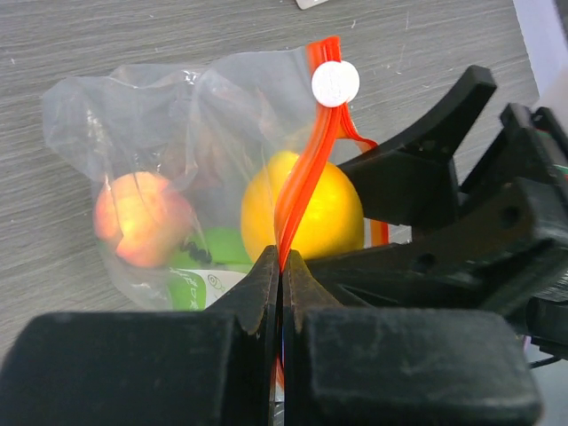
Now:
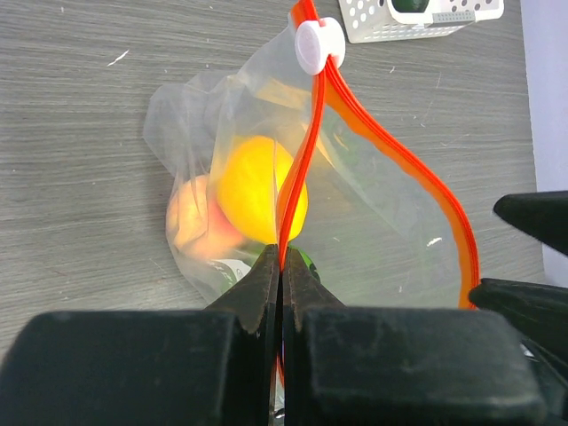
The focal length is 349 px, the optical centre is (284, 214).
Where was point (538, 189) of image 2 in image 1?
[544, 105]
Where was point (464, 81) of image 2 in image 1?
[436, 13]
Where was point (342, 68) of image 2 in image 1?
[299, 38]
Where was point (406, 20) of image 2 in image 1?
out of view
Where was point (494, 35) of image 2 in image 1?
out of view
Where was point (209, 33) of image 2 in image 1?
[156, 42]
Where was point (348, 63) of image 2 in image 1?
[304, 31]
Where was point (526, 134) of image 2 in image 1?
[520, 50]
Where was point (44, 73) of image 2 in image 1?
[14, 125]
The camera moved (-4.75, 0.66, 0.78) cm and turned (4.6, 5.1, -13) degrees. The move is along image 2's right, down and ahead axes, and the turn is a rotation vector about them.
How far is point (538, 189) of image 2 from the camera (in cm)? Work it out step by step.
Same point in image 1: (544, 105)
Lens distortion: small
Corrected for the turn = (544, 105) rotated by (-4.6, -5.1, 13) degrees = (509, 193)
Parallax in x = 509 - 538 = -29 px
Pixels from centre = 509 - 284 = 225 px
Depth = (focal length · move right - pixels from centre · move ahead) / parallax = (349 · (-4.75) - 225 · 0.78) / (-29) = (-1657.75 - 175.5) / (-29) = -1833.25 / (-29) = 63.2 cm
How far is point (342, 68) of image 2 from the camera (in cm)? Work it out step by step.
Same point in image 1: (299, 38)
Lens distortion: small
Corrected for the turn = (299, 38) rotated by (-4.6, -5.1, 13) degrees = (303, 76)
Parallax in x = 303 - 342 = -39 px
Pixels from centre = 303 - 284 = 19 px
Depth = (focal length · move right - pixels from centre · move ahead) / parallax = (349 · (-4.75) - 19 · 0.78) / (-39) = (-1657.75 - 14.82) / (-39) = -1672.57 / (-39) = 42.9 cm
